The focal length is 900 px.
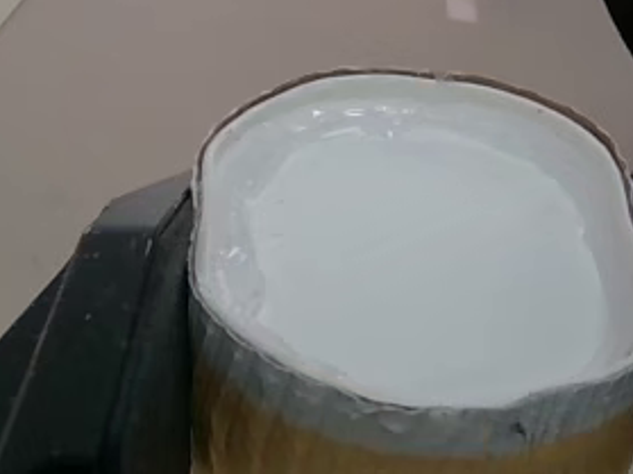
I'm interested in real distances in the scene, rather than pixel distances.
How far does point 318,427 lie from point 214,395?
12 mm

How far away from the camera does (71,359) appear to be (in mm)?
69

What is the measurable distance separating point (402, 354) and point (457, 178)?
30mm

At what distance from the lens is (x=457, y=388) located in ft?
0.245

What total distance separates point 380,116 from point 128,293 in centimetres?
4.6

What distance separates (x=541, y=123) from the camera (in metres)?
0.109

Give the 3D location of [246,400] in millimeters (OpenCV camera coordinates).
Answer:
(-6, 14, 79)

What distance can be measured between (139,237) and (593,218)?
4.7 cm

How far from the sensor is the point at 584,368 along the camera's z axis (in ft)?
0.252

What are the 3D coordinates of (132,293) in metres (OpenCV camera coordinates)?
(-0.015, 0.005, 0.075)

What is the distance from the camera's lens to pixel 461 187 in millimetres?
100

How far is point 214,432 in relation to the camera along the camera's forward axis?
0.085 metres

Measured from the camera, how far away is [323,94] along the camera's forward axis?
11.2cm

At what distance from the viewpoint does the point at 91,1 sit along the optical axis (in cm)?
54.3

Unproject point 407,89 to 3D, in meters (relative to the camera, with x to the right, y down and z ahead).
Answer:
(0.012, -0.019, 0.114)

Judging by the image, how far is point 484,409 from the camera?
2.88 inches
